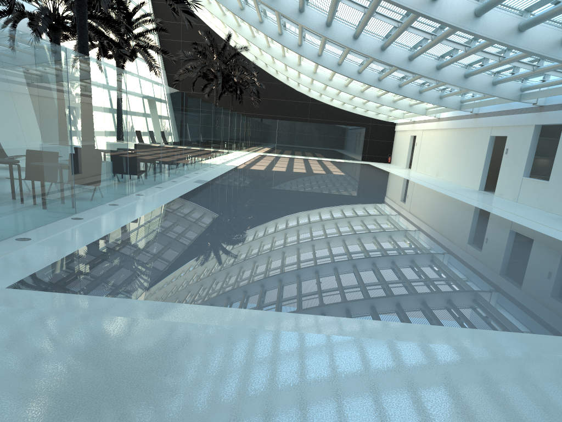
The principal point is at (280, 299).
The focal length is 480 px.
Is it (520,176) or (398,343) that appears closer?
(398,343)

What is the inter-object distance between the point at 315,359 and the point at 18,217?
5190mm

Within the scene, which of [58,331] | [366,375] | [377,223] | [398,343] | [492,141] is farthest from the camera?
[492,141]

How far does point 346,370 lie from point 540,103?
1618 centimetres

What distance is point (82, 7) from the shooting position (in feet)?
34.1

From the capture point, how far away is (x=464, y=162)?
22.9 meters

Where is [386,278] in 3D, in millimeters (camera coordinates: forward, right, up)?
(6282, 1380, 279)

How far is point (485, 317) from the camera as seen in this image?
515 centimetres

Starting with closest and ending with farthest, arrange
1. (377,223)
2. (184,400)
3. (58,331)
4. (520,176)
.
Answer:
(184,400) → (58,331) → (377,223) → (520,176)

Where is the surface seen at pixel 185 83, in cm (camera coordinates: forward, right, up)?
(3881, -772, 1753)

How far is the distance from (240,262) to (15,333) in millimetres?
3202

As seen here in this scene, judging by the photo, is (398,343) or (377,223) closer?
(398,343)

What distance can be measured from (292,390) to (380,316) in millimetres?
1949

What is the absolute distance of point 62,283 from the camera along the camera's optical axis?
16.6 feet

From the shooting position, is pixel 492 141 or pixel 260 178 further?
pixel 492 141

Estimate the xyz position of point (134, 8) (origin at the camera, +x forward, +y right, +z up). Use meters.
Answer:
(19.96, -6.12, 12.15)

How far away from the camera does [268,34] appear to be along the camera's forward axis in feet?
68.2

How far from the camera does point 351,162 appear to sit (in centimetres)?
3779

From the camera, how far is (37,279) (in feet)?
16.8

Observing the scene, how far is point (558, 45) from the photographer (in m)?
9.89

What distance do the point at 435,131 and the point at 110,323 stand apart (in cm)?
2817

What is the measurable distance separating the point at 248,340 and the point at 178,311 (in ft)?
3.12

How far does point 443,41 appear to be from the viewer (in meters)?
12.7
